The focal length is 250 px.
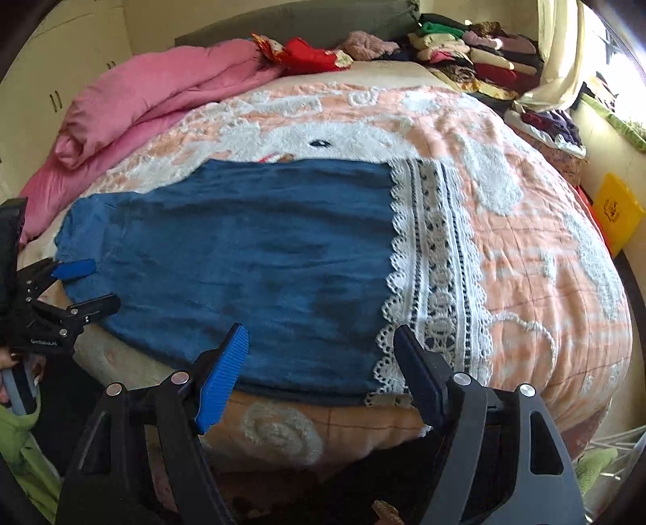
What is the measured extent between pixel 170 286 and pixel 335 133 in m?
0.303

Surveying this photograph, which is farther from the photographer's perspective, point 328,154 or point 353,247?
point 328,154

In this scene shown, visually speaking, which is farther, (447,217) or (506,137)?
(506,137)

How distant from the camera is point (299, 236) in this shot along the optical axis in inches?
7.54

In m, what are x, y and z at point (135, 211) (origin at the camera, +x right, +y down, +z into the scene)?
(-0.237, -0.069, 0.247)

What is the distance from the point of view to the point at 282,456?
151mm

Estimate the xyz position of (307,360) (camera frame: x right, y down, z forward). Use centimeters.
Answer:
(-0.8, 5.9, 14.5)

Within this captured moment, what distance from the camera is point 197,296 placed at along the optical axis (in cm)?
17.6

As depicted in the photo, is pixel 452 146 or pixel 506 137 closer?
pixel 452 146

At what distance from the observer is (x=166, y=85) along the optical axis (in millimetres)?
459

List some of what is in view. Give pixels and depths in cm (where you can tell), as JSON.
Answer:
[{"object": "white lace hem", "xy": [432, 263]}, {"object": "yellow bin", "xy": [613, 210]}, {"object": "pink duvet", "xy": [161, 105], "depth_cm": 51.6}]

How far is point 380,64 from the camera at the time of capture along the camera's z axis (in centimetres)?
102.4

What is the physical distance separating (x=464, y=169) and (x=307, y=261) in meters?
0.216

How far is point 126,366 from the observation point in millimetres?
168

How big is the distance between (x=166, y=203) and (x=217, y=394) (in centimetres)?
25.1

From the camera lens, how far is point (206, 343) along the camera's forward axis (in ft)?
0.518

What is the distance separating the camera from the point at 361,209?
19.7 cm

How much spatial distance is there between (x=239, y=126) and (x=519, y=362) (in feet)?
1.711
